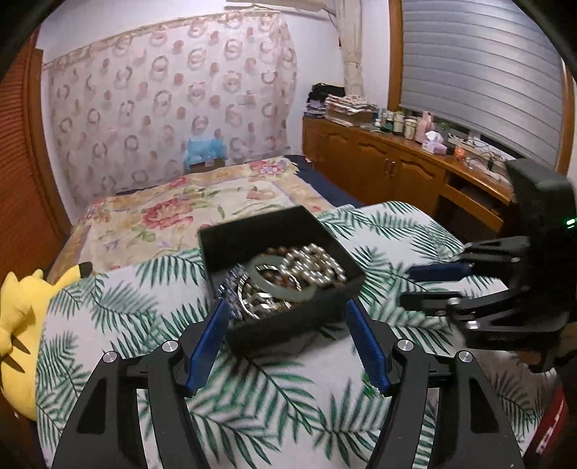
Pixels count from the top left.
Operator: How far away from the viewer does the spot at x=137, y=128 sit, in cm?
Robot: 133.3
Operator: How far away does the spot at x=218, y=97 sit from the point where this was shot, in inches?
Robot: 60.1
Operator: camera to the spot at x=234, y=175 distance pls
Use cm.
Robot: 120.9
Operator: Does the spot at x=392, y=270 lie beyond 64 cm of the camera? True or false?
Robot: false
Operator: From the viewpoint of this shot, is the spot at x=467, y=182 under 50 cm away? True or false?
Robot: false
